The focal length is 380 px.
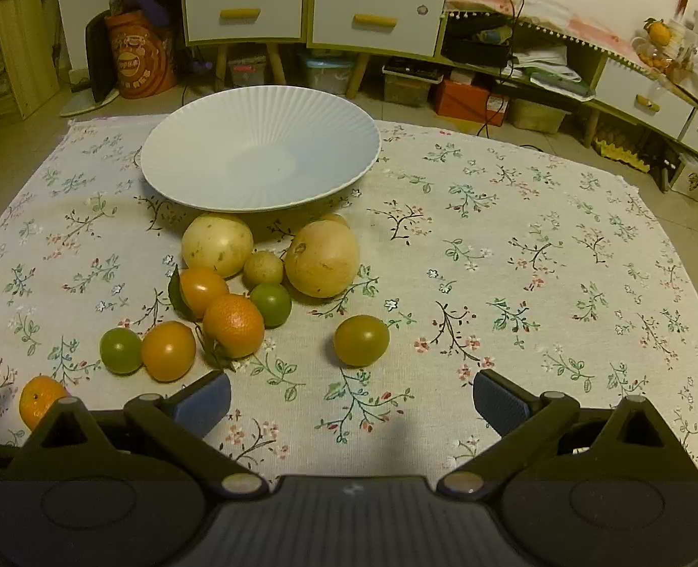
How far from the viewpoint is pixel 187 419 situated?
0.309 ft

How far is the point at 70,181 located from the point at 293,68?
1.008 m

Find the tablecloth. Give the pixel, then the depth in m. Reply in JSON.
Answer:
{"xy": [532, 272], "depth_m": 0.277}

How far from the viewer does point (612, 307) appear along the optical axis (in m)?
0.265

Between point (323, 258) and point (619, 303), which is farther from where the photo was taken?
point (619, 303)

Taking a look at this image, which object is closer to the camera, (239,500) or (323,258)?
(239,500)

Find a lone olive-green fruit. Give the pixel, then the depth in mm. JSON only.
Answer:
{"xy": [361, 340], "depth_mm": 207}

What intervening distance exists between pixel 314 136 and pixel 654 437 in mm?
355

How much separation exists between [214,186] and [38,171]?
0.266 metres

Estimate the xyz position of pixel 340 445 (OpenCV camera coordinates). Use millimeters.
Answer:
(-5, 88, 190)

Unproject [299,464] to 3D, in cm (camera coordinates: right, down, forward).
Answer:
(-2.7, 9.7, 18.5)

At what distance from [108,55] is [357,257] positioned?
4.510 feet

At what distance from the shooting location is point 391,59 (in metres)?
1.008

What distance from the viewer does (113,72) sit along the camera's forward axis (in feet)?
3.387

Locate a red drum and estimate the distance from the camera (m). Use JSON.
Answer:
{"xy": [140, 57], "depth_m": 0.976}

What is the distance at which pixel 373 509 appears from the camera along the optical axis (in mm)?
50

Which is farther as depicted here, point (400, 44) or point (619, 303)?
point (400, 44)

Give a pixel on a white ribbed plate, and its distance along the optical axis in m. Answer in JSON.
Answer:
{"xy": [259, 161], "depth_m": 0.335}

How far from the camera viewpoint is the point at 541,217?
0.324m

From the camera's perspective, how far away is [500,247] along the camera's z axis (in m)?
0.292

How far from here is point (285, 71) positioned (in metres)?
1.093
